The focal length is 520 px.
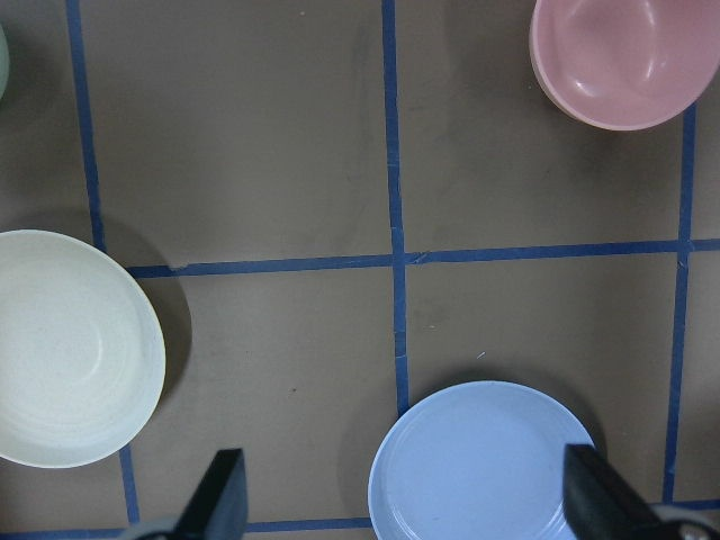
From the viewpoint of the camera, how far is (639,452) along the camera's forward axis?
18.29 inches

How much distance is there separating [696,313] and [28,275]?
560 mm

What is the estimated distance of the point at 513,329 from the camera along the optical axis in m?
0.45

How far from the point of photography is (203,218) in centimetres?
43.0

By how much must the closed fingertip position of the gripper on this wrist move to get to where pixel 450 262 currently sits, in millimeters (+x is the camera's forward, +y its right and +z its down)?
(277, 62, -64)

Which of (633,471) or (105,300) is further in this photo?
(633,471)

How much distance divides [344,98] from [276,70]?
0.191 feet

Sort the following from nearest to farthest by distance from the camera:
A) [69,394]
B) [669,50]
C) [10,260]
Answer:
[669,50]
[10,260]
[69,394]

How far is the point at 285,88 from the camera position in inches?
16.33

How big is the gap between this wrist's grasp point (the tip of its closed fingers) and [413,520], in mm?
353

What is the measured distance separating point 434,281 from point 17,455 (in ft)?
1.25

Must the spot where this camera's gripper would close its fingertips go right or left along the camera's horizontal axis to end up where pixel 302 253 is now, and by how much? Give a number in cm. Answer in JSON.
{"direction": "left", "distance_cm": 6.2}

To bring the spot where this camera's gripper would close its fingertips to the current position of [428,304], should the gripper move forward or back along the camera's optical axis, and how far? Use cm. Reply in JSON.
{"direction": "forward", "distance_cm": 28.3}

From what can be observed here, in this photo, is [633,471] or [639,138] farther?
[633,471]

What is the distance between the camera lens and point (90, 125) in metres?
0.42

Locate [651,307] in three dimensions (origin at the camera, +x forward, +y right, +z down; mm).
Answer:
(444, 246, 32)

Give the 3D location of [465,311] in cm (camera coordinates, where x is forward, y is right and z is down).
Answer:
(44.4, 8.7, 3.5)

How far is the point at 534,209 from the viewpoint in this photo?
0.43 meters

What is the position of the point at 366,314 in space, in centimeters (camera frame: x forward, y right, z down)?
(44.4, 0.3, 3.8)

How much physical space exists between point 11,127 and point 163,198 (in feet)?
0.43

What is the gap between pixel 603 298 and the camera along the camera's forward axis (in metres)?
0.44

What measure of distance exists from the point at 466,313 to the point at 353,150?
0.17m

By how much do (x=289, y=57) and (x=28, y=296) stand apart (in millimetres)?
290

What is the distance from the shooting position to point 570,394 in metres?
0.46

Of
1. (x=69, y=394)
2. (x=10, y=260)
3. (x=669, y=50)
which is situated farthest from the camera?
(x=69, y=394)

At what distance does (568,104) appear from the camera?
1.232 feet
